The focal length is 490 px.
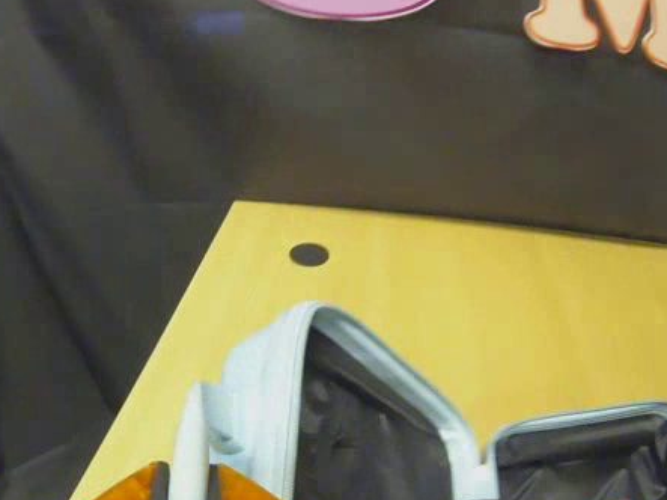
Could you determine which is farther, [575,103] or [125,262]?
[125,262]

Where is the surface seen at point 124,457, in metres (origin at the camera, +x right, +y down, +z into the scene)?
(-0.180, 0.216, 0.369)

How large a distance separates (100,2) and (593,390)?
0.821 meters

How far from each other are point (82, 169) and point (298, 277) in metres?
0.398

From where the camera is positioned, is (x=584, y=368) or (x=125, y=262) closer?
(x=584, y=368)

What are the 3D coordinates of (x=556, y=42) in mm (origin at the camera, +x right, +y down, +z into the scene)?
(319, -304, 540)

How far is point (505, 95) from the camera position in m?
0.600

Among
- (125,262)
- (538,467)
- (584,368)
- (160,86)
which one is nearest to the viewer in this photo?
(538,467)

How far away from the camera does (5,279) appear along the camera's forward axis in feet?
2.147

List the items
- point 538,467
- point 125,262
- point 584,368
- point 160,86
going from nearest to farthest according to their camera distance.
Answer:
point 538,467, point 584,368, point 160,86, point 125,262

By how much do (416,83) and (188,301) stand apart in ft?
1.423

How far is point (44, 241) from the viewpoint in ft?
2.309

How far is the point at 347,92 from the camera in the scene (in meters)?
0.615

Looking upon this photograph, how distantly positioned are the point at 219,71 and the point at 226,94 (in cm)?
3.8

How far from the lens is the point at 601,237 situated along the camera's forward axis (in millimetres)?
728

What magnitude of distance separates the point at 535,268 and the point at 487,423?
0.978 feet

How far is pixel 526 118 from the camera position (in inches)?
24.33

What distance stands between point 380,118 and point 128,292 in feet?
1.858

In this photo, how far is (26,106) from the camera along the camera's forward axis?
582 millimetres

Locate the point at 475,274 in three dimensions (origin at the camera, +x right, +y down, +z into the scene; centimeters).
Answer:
(19.3, 3.5, 63.0)

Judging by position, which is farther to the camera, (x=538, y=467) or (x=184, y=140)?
(x=184, y=140)

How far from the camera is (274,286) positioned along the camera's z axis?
0.591m

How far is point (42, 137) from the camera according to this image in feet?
2.028
